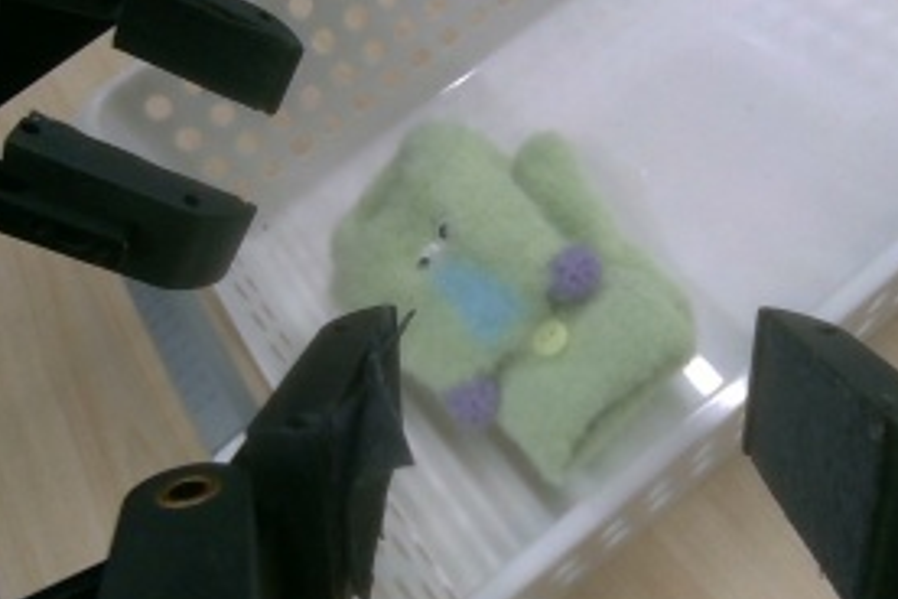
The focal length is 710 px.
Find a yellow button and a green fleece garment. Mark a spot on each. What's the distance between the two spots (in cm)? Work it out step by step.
Yellow button: pixel (551, 333), depth: about 19.9 cm
Green fleece garment: pixel (479, 242), depth: about 19.8 cm
Difference across the image: about 3.2 cm
Depth difference = 19.9 - 19.8 = 0.1 cm
Distance = sqrt(difference across the image^2 + depth difference^2) = sqrt(3.2^2 + 0.1^2) = 3.2 cm
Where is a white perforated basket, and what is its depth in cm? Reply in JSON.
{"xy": [818, 83], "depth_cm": 25.5}
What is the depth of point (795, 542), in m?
0.192
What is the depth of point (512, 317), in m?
0.199
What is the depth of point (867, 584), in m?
0.073
